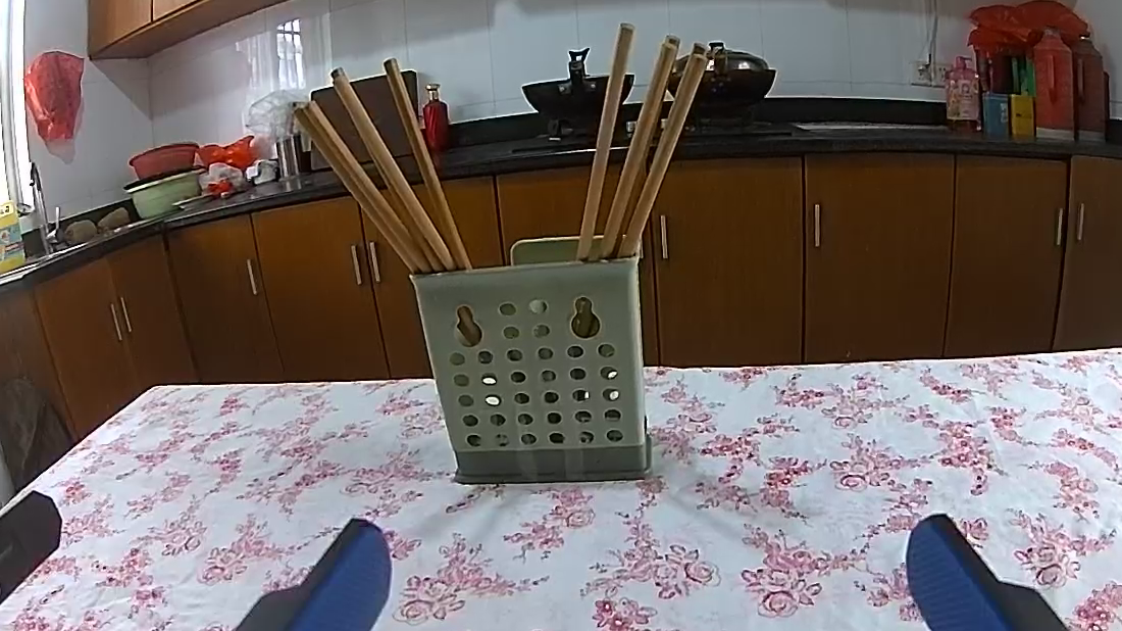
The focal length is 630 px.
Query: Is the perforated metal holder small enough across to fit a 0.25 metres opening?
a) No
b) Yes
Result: b) Yes
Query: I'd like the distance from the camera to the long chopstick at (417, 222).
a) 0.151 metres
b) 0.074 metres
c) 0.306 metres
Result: c) 0.306 metres
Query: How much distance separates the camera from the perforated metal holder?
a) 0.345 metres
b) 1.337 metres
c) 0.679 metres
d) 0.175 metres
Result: a) 0.345 metres
